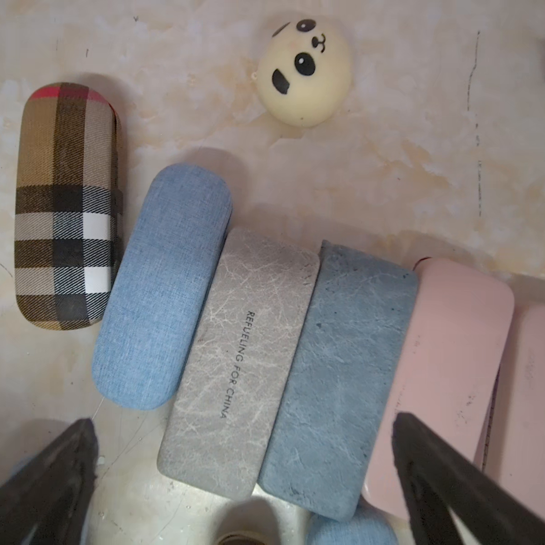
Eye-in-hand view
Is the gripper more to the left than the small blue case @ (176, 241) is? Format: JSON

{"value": false}

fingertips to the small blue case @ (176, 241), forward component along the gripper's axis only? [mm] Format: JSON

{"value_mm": 129}

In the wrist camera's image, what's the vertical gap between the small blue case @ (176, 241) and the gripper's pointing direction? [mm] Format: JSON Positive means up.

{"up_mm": 12}

